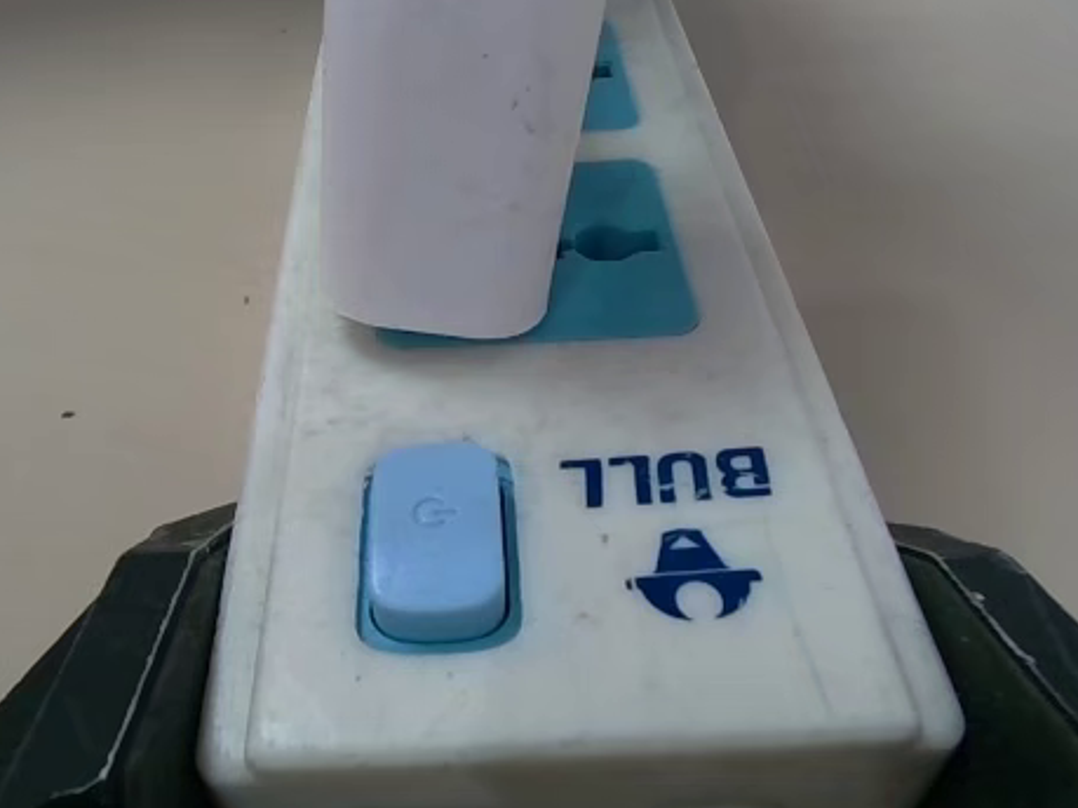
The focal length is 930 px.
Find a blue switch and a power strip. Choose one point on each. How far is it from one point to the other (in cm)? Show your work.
Blue switch: pixel (438, 532), depth ≈ 7.3 cm
Power strip: pixel (703, 682), depth ≈ 6.6 cm
Offset across the image ≈ 2.2 cm
Depth offset = 7.3 - 6.6 = 0.7 cm
Straight-line distance = √(offset across the image² + depth offset²) = √(2.2² + 0.7²) = 2.3 cm
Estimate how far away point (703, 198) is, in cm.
10.6
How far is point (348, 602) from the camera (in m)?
0.071
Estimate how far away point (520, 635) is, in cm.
7.0
